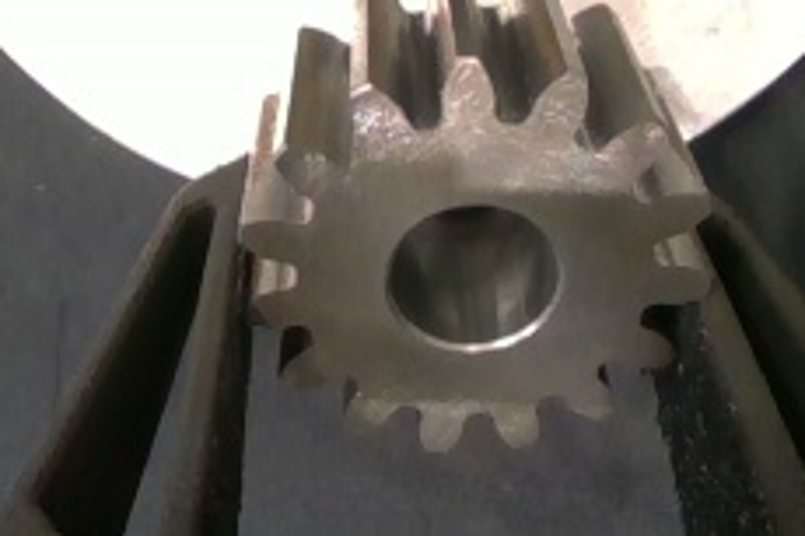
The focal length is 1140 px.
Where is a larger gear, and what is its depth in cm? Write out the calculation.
Location: (477, 197)
Endpoints: (256, 312), (663, 108)
Span in pixels = √((663 − 256)² + (312 − 108)²) = 455 px
Physical span ≈ 4.0 cm
Depth = focal length × physical span ÷ span in pixels = 1140 × 4.0 ÷ 455 = 10.0 cm
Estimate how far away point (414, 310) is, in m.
0.11
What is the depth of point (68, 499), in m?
0.08
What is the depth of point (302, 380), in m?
0.11
